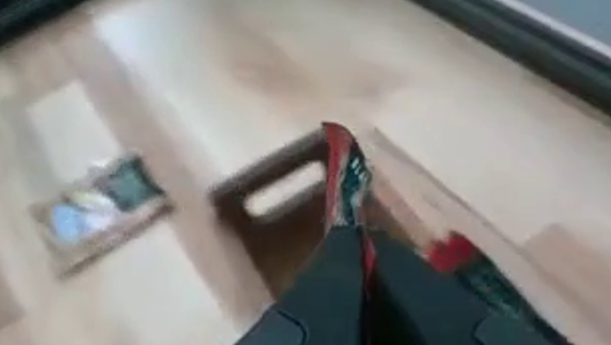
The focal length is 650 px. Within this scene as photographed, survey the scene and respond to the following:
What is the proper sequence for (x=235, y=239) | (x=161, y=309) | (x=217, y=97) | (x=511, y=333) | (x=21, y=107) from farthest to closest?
(x=21, y=107) > (x=217, y=97) > (x=161, y=309) > (x=235, y=239) > (x=511, y=333)

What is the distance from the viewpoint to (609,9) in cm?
163.5

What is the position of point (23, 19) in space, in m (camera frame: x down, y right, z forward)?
(-0.133, -0.245, 0.555)

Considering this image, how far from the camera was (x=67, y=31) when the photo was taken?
1.791 feet

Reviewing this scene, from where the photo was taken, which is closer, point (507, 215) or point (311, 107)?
point (507, 215)

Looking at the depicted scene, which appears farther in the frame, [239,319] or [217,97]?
[217,97]

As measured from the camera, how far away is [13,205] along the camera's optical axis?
415 mm

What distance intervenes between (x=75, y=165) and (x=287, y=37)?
0.172 meters

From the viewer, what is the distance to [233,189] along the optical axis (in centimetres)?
29.3

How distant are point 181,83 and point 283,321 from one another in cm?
40.5

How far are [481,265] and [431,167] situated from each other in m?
0.132

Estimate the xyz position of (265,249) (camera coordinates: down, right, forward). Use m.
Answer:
(0.037, -0.019, 0.315)

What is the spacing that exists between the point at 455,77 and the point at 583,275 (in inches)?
5.92

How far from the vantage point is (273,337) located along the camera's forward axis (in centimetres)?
6.9

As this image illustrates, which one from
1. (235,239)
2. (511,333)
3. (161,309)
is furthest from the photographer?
(161,309)

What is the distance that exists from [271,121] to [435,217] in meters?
0.128

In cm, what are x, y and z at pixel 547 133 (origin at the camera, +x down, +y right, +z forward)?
(-2.1, 13.1, 35.4)

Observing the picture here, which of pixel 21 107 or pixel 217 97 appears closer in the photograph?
pixel 217 97

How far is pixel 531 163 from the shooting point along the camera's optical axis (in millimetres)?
343

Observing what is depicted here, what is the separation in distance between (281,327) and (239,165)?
1.063 feet

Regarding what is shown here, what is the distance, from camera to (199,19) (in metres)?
0.510

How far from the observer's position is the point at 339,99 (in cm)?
41.1

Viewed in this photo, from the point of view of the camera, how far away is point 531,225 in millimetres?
320
